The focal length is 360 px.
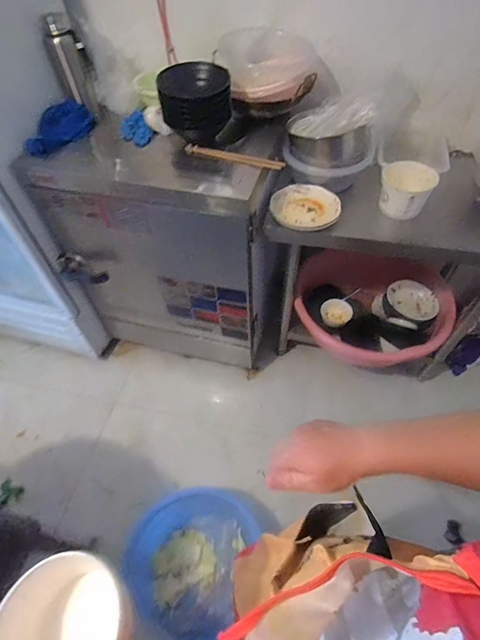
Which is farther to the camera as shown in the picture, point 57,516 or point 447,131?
point 57,516

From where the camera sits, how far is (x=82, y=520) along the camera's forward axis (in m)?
1.315

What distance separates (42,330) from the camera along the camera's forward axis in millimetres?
1595

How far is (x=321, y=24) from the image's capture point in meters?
1.033

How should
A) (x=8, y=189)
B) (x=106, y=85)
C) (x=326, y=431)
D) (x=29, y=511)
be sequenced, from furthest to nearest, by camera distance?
(x=29, y=511)
(x=106, y=85)
(x=8, y=189)
(x=326, y=431)

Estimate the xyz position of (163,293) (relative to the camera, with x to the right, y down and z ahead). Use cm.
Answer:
(-26.9, -9.5, 126.0)

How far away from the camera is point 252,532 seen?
3.819 ft

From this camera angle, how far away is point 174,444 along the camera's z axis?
146.7 centimetres

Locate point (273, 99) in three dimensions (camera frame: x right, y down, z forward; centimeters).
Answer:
(8.7, -57.7, 93.2)

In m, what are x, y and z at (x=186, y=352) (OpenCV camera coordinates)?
(-0.259, 0.158, 1.716)

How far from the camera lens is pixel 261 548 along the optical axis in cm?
68.5

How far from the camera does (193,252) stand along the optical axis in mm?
1060

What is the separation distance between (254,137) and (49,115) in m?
0.587

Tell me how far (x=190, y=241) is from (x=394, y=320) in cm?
80.8

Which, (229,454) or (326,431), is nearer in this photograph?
(326,431)

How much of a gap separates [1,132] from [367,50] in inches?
41.60

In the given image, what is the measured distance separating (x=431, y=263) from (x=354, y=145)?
22.37 inches

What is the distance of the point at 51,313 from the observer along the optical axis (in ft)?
4.846

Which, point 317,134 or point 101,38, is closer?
point 317,134

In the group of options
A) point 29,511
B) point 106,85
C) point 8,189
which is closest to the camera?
point 8,189

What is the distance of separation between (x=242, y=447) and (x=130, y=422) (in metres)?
0.502

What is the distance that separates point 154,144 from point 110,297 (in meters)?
0.592

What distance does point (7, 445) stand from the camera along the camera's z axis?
4.745 feet
